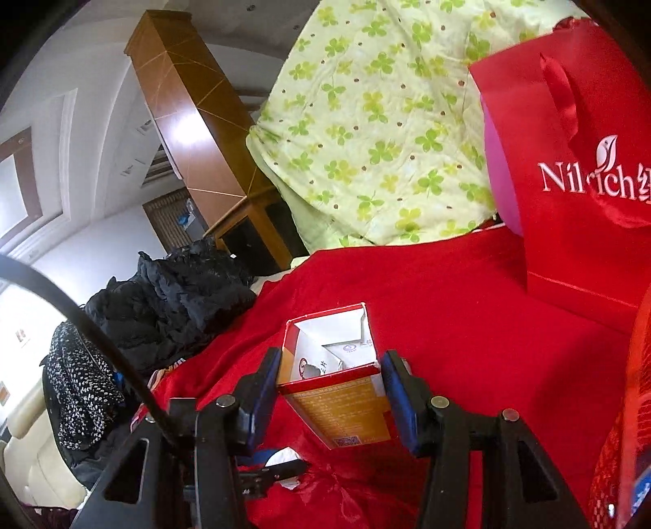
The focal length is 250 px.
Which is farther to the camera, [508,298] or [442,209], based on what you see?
[442,209]

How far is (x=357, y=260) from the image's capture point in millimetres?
733

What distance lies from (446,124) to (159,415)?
38.72 inches

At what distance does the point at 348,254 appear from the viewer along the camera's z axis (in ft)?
2.49

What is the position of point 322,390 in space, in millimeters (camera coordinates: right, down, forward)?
(-3, 46, 104)

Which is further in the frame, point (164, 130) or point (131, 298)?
point (164, 130)

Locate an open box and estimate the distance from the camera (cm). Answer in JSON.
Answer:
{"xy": [334, 379], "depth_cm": 10.1}

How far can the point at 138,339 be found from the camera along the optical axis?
63.0 centimetres

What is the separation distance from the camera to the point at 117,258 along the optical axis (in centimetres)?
306.6

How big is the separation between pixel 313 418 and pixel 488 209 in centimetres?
80.8

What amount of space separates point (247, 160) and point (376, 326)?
1.06 meters

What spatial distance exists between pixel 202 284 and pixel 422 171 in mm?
904

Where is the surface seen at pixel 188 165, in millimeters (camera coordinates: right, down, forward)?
(-762, -656, 1075)

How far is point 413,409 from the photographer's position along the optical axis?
2.86 inches

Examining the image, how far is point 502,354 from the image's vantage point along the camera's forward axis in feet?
0.83

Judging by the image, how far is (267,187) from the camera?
3.677 feet

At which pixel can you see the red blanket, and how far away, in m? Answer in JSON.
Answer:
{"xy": [468, 309], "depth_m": 0.359}

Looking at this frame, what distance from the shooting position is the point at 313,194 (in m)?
0.97

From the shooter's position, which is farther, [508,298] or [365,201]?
[365,201]
